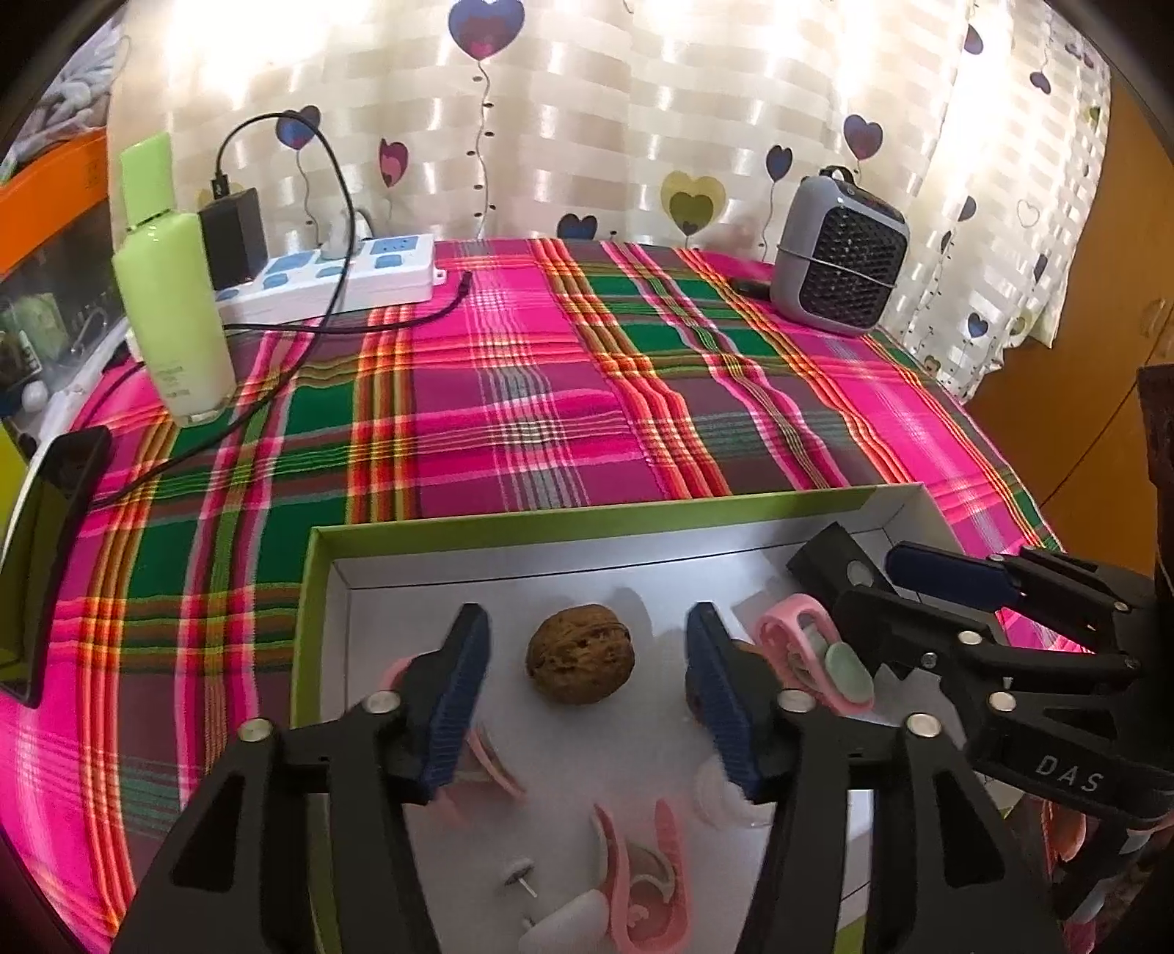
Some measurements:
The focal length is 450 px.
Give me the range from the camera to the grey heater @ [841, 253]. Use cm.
27
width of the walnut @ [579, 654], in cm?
3
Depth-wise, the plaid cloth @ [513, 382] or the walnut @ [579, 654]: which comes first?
walnut
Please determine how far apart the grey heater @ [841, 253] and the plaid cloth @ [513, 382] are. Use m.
0.28
